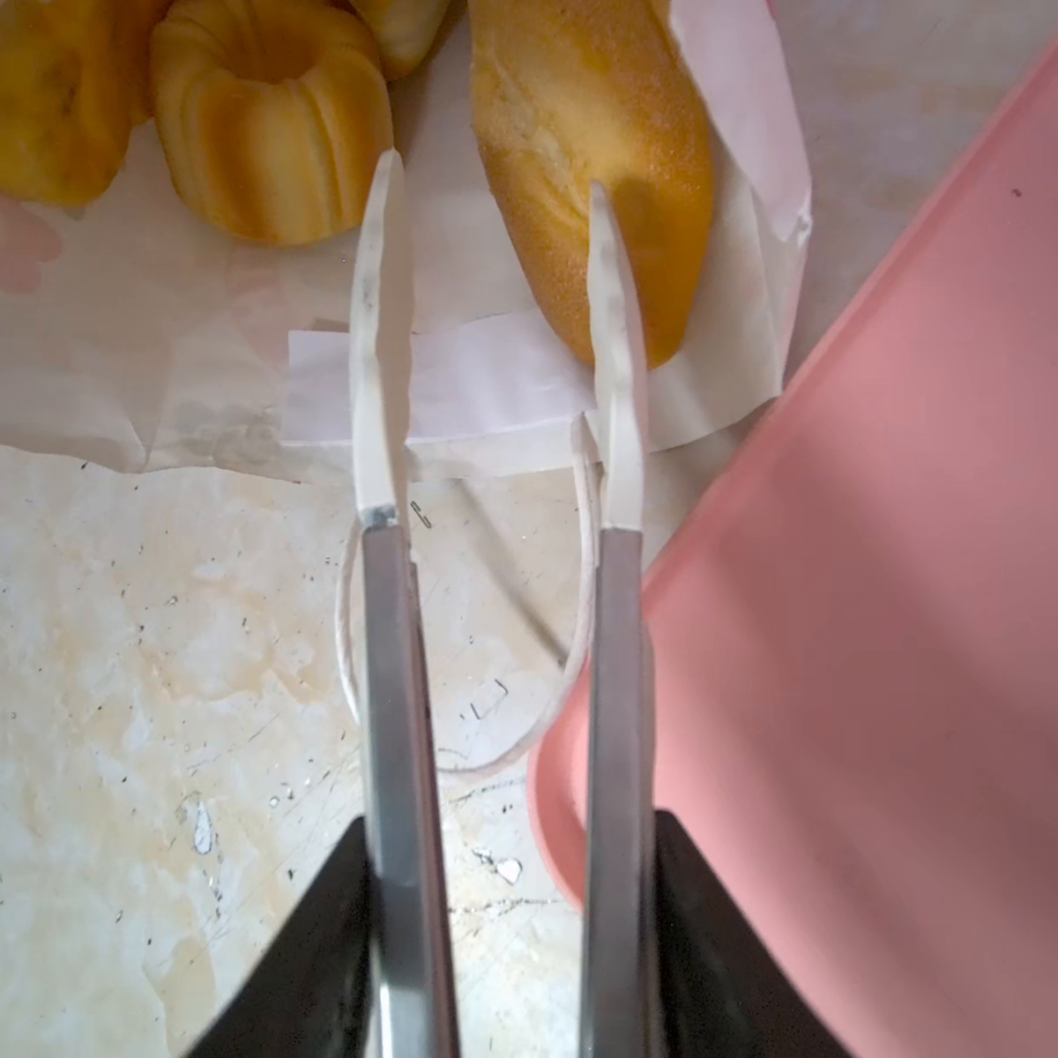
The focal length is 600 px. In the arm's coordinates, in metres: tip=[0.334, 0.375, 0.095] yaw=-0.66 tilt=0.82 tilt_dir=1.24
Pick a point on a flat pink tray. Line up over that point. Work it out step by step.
Flat pink tray: pixel (1021, 549)
Going straight down, the gripper lands at: (497, 857)
Error right in the picture ≈ 0.109 m
Error up in the picture ≈ 0.055 m
Picture right, in the arm's axes = (cos(yaw), sin(yaw)) = (cos(-0.66), sin(-0.66)) = (0.790, -0.613)
Picture up, in the arm's axes = (-sin(yaw), cos(yaw)) = (0.613, 0.790)
Move = error right × picture right + error up × picture up = 0.109 × (0.790, -0.613) + 0.055 × (0.613, 0.790) = (0.120, -0.023) m
New position = tip + move = (0.334, 0.375) + (0.120, -0.023) = (0.454, 0.352) m
Distance to move = √(0.120² + (-0.023)²) = 0.122 m
Lined up to begin with (within 0.02 m)? 0.122 ≥ 0.02, so no
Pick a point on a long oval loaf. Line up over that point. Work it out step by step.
Long oval loaf: pixel (562, 111)
Going straight down, the gripper lands at: (497, 857)
Error right in the picture ≈ 0.014 m
Error up in the picture ≈ 0.150 m
Picture right, in the arm's axes = (cos(yaw), sin(yaw)) = (cos(-0.66), sin(-0.66)) = (0.790, -0.613)
Picture up, in the arm's axes = (-sin(yaw), cos(yaw)) = (0.613, 0.790)
Move = error right × picture right + error up × picture up = 0.014 × (0.790, -0.613) + 0.150 × (0.613, 0.790) = (0.103, 0.110) m
New position = tip + move = (0.334, 0.375) + (0.103, 0.110) = (0.437, 0.485) m
Distance to move = √(0.103² + 0.110²) = 0.151 m
Lined up to begin with (within 0.02 m)? 0.151 ≥ 0.02, so no
